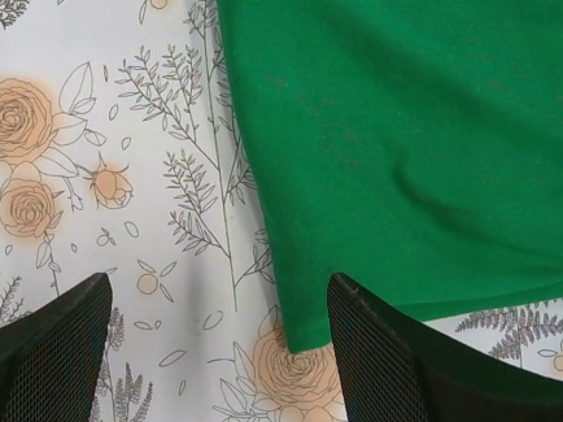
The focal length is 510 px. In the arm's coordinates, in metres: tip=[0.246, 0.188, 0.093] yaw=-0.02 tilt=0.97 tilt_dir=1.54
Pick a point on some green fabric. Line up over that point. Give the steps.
Green fabric: pixel (431, 55)
Spot straight below the gripper: (215, 279)
Offset right in the picture ≈ 0.089 m
Offset up in the picture ≈ 0.095 m
Picture right, in the arm's axes = (cos(yaw), sin(yaw)) = (cos(-0.02), sin(-0.02)) = (1.000, -0.020)
Picture up, in the arm's axes = (-sin(yaw), cos(yaw)) = (0.020, 1.000)
Move = offset right · picture right + offset up · picture up = 0.089 · (1.000, -0.020) + 0.095 · (0.020, 1.000) = (0.091, 0.093) m
Goal = tip + move = (0.246, 0.188) + (0.091, 0.093) = (0.337, 0.281) m
Length of the move = √(0.091² + 0.093²) = 0.130 m
Lined up already (within 0.02 m)? 0.130 ≥ 0.02, so no
